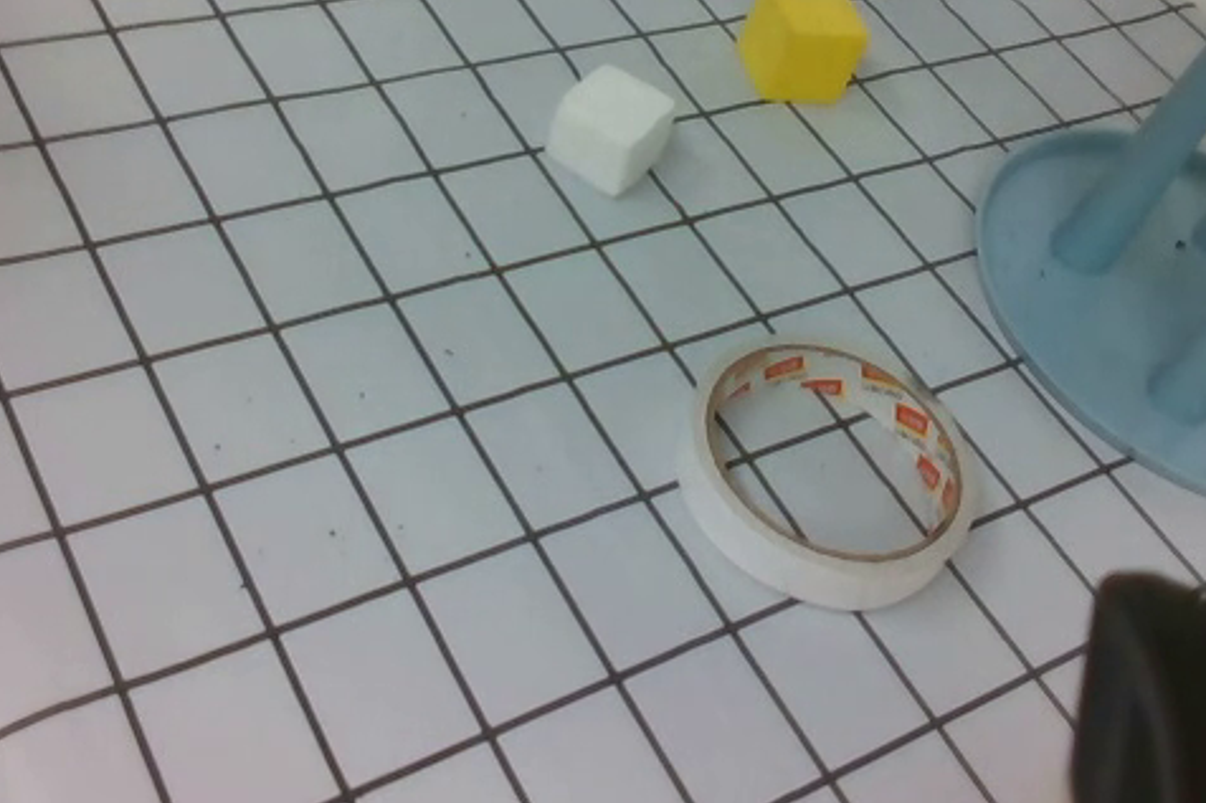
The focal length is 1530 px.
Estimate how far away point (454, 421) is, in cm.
45.4
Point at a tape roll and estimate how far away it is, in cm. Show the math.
Pixel: (842, 581)
Edges: (693, 414), (962, 539)
Size in the image = √((962 - 693)² + (539 - 414)²) = 297 px
Actual size ≈ 8.5 cm
Distance from the camera = focal length × actual size / size in the image = 1530 × 8.5 / 297 = 43.8 cm
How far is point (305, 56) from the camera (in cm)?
54.7
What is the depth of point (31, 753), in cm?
35.9
